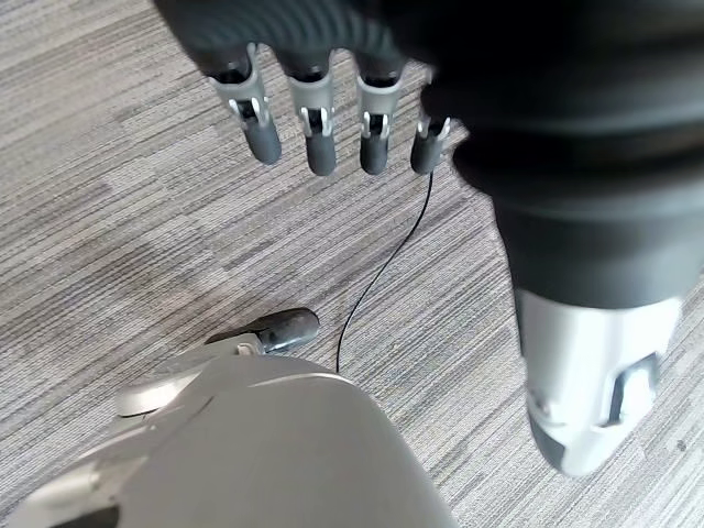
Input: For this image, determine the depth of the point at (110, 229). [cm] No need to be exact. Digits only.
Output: 52
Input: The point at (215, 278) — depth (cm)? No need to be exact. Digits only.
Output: 56
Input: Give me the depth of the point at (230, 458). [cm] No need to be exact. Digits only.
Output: 15
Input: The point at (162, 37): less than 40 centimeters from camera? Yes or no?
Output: no
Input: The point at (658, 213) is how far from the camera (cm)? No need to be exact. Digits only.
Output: 6
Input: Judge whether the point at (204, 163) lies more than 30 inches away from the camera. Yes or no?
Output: no
